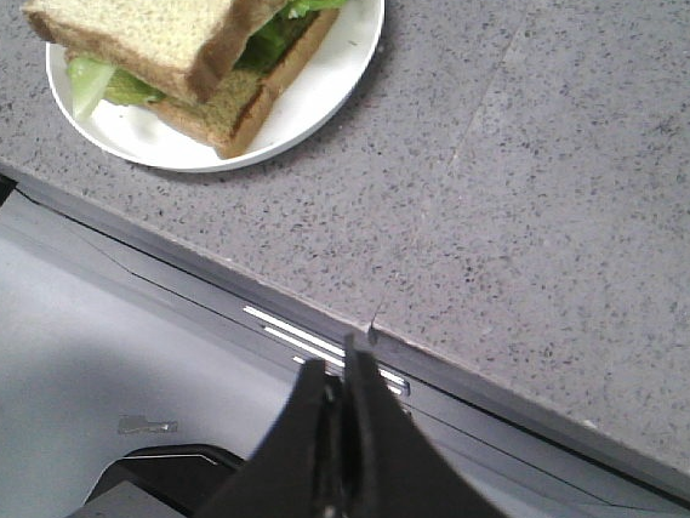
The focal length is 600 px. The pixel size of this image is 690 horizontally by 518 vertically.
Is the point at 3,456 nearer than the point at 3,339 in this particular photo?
Yes

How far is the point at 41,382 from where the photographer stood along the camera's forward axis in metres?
1.21

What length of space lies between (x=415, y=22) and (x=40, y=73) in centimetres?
21.7

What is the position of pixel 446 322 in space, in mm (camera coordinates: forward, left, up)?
(267, -45, -28)

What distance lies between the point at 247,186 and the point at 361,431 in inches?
9.04

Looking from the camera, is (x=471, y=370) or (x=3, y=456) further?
(x=3, y=456)

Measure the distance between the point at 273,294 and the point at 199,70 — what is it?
0.11m

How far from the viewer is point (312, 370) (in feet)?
0.35

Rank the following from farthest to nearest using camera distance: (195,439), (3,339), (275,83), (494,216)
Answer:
(3,339) > (195,439) > (275,83) > (494,216)

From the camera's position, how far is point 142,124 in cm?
31.6

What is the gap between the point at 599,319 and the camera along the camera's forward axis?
0.26 metres

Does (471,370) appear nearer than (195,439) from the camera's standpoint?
Yes

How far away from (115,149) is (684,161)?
27.4 cm

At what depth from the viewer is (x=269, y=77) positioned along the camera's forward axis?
29.8cm

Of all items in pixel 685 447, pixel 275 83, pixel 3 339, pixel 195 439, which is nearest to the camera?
pixel 685 447

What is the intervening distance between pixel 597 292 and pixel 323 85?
167mm

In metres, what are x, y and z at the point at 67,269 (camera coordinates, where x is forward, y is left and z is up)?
(1.278, 0.597, -0.023)

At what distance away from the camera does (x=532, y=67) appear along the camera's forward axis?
30.8 centimetres

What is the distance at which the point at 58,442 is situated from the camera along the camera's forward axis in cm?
116.5

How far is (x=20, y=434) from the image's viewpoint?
1181 millimetres

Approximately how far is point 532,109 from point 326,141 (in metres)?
0.10

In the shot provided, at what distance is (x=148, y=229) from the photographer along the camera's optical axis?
0.30 m

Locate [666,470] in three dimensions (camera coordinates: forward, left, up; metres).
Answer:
(0.245, -0.127, -0.083)
